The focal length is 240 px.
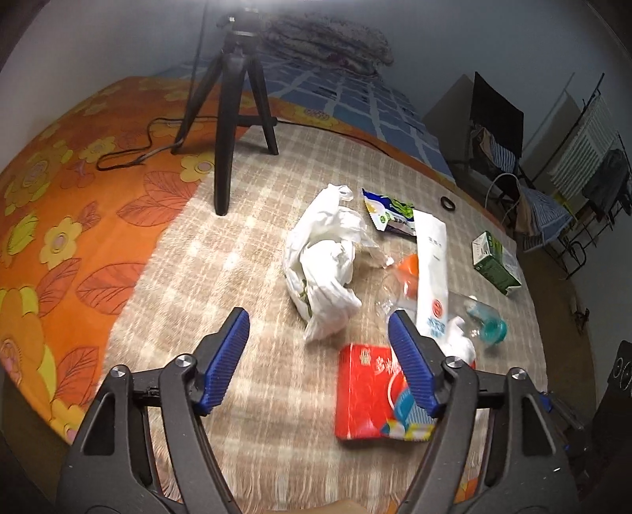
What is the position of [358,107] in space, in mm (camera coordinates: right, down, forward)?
(138, -467, 696)

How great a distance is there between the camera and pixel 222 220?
0.228 m

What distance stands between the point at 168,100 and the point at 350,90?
750 mm

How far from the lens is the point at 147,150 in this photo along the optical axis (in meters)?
0.258

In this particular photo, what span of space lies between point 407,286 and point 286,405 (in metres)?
0.161

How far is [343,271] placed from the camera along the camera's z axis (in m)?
0.182

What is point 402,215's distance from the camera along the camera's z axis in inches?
12.43

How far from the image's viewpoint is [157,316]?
154mm

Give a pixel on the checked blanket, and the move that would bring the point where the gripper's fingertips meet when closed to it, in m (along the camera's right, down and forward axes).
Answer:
[244, 276], offset (-0.061, -0.012, 0.071)

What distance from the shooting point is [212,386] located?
0.217 feet

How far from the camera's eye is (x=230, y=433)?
0.126 metres

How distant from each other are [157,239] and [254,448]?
0.647 feet

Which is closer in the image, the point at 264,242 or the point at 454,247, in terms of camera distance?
the point at 264,242

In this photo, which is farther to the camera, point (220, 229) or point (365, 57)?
point (365, 57)

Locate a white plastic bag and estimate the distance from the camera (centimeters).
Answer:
[324, 253], 17.4 centimeters

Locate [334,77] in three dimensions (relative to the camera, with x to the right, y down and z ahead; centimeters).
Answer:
(8.3, -80.6, 92.9)

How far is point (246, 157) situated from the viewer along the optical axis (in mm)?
295

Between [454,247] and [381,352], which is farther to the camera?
[454,247]

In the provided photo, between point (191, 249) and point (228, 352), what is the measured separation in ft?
0.465
